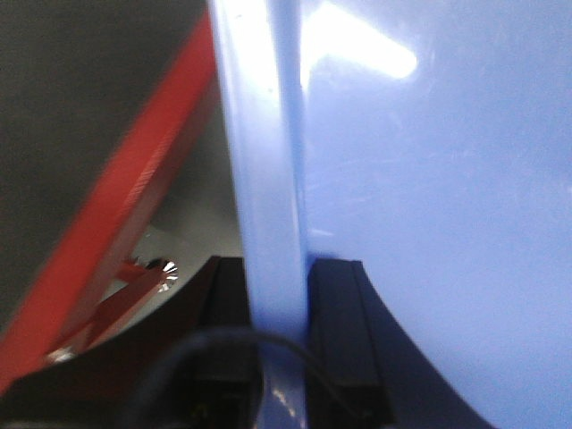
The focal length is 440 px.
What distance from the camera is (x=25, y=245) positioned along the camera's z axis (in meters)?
0.29

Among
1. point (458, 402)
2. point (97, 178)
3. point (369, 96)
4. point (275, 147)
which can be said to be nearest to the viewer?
point (458, 402)

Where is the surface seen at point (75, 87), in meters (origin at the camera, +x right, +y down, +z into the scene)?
(-0.145, -0.080, 0.322)

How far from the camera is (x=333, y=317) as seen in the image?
8.8 centimetres

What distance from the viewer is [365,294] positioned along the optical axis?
0.10 meters

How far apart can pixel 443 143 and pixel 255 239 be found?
0.08 metres

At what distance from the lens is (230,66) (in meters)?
0.09

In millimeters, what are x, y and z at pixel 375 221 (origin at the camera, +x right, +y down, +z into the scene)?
(32, 8, 142)

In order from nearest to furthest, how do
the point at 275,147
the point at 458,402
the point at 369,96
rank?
the point at 458,402
the point at 275,147
the point at 369,96

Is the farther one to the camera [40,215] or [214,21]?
[40,215]

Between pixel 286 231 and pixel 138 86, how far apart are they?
29.0 cm

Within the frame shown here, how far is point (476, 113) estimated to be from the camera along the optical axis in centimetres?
13.5

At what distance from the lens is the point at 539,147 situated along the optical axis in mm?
139

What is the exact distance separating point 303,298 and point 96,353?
42 mm

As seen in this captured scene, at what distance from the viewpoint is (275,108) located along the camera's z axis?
0.289 ft

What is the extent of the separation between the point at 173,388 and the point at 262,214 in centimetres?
3.7

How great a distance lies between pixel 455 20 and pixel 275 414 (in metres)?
0.12

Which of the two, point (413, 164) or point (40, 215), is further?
point (40, 215)

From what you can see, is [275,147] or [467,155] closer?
[275,147]

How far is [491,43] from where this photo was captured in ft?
0.43

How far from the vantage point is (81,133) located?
31.8 centimetres

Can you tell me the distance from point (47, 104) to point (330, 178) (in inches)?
11.40

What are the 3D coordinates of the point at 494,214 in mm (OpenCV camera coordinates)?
(71, 6, 144)
